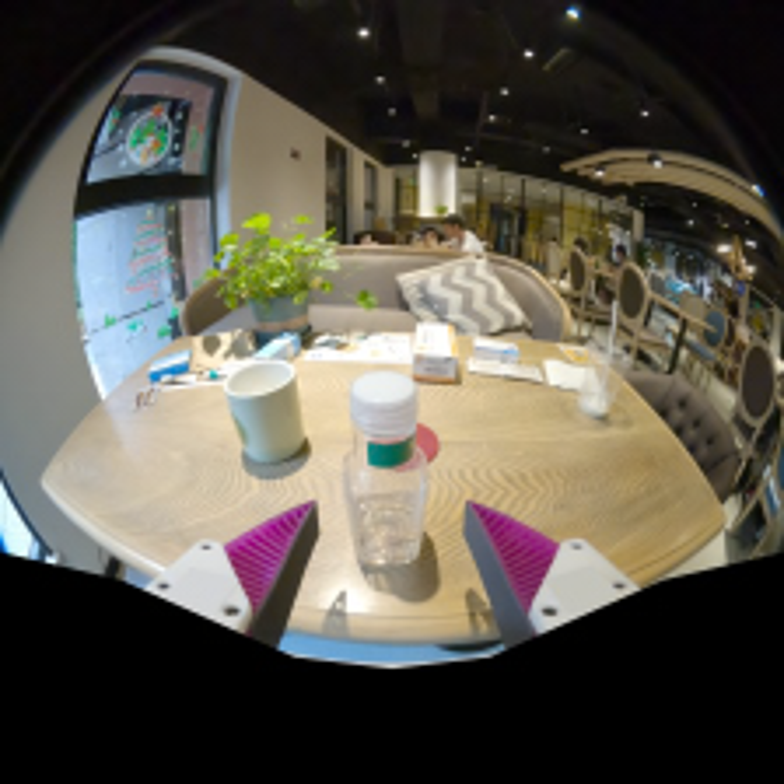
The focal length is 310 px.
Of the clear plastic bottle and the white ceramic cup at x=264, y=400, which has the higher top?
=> the clear plastic bottle
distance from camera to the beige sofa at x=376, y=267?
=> around 1513 millimetres
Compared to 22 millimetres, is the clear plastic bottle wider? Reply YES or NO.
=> YES
